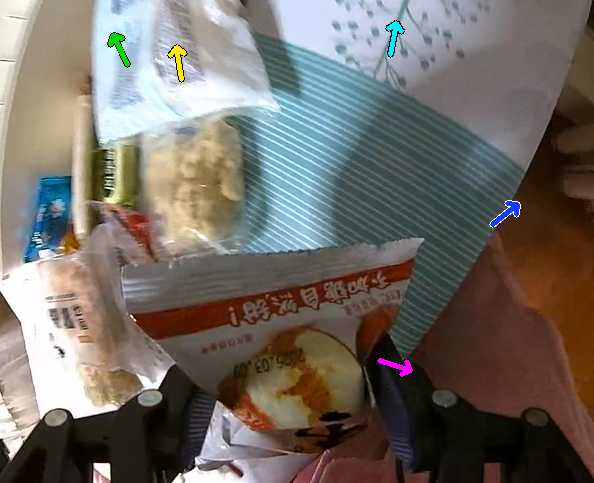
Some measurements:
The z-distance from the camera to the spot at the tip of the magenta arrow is 8.9 centimetres.
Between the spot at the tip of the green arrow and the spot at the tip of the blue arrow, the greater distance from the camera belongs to the spot at the tip of the blue arrow.
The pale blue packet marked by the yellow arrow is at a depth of 14.0 centimetres.
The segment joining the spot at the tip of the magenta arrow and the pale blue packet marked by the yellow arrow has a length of 17.3 centimetres.
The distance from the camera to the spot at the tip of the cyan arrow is 15.0 centimetres.
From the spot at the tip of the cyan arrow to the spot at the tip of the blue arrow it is 68.6 centimetres.
